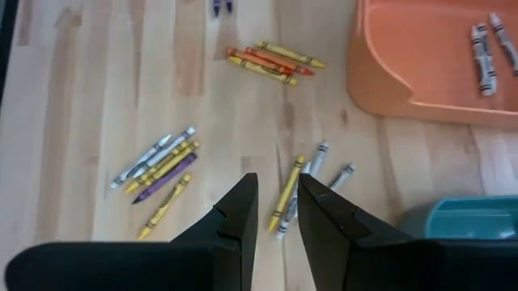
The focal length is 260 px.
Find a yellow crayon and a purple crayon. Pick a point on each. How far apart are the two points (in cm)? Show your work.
Yellow crayon: at (290, 184), depth ~ 30.0 cm
Purple crayon: at (188, 161), depth ~ 31.4 cm
Difference across the image ~ 12.2 cm
Depth difference = 31.4 - 30.0 = 1.4 cm
Straight-line distance = sqrt(difference across the image**2 + depth difference**2) = sqrt(12.2**2 + 1.4**2) = 12.3 cm
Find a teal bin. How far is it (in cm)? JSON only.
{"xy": [477, 218], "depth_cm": 28.3}
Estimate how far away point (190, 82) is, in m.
0.34
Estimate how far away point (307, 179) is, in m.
0.10
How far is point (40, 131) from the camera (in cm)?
33.5
